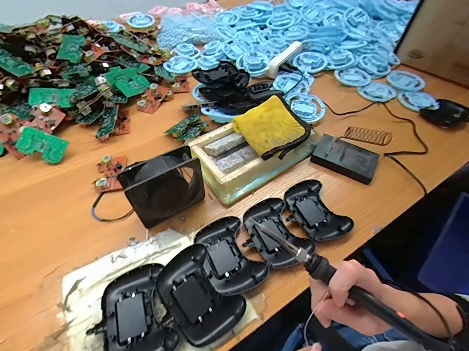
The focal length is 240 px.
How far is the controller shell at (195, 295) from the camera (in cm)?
34.4
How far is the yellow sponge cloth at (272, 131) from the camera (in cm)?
52.6
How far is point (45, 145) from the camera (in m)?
0.507
